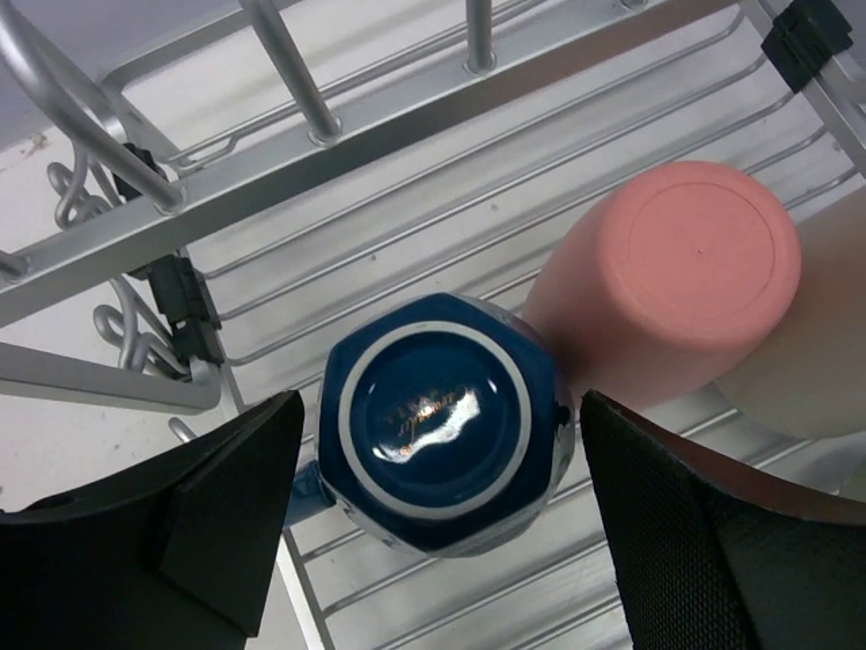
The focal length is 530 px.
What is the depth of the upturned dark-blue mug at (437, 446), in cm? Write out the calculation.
True size ≈ 6.3 cm
Edge pixels: (415, 552), (469, 299)
Size in pixels = √((469 - 415)² + (552 - 299)²) = 259 px
Distance from the camera = focal length · true size / size in pixels = 530 · 6.3 / 259 = 12.9 cm
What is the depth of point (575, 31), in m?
0.090
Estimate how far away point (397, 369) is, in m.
0.129
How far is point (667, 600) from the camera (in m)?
0.066
